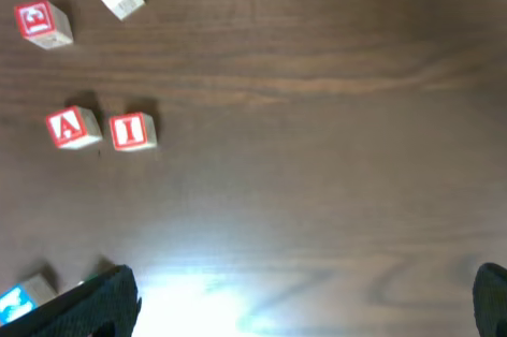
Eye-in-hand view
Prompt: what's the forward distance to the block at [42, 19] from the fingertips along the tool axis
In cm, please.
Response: About 26.6 cm.

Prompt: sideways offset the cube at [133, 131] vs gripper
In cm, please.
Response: Left: 15.5 cm.

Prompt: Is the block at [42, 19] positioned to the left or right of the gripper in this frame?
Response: Left.

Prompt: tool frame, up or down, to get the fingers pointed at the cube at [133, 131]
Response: Down.

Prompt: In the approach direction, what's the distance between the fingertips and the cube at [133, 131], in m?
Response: About 0.230 m.

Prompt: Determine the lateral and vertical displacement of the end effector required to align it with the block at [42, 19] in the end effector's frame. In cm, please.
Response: Left: 23.7 cm, then up: 6.0 cm.

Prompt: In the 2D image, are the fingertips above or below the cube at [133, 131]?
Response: Below.

